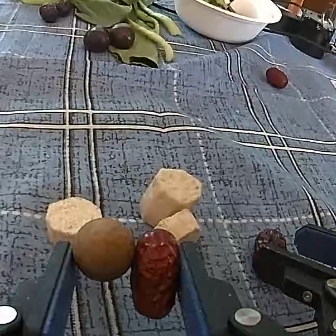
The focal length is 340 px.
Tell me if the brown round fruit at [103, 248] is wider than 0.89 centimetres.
yes
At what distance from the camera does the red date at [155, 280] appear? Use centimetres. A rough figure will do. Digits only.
11
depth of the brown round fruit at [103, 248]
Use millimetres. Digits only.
108
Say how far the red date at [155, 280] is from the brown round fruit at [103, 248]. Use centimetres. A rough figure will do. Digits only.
2
